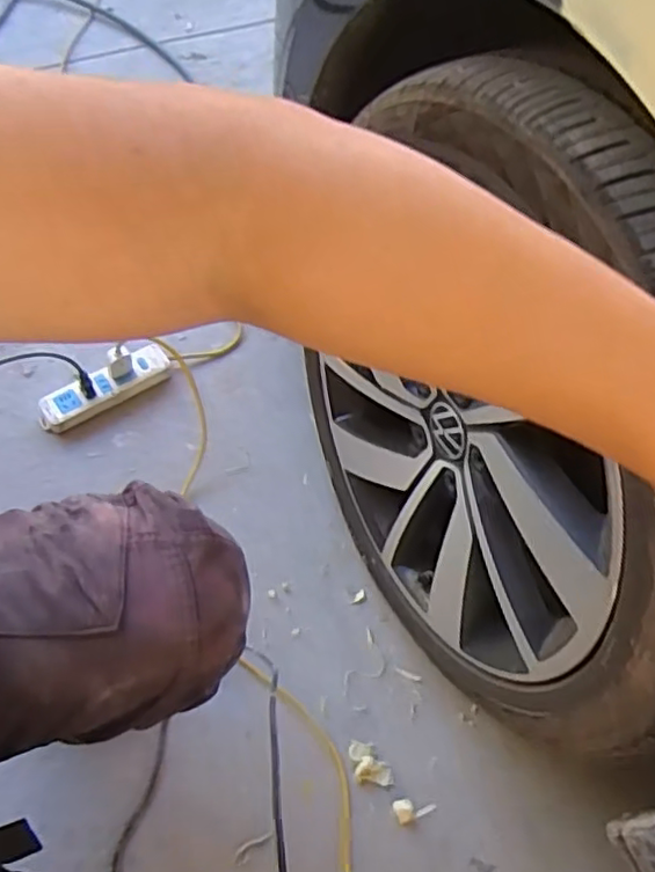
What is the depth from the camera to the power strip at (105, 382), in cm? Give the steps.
Edge pixels: (39, 417), (166, 351)
Real span across the line of sight ≈ 20.9 cm
Apparent span = √((166 − 39)² + (417 − 351)²) = 143 px
Focal length ≈ 700 px
Distance = focal length × real span ÷ apparent span = 700 × 20.9 ÷ 143 = 102.3 cm
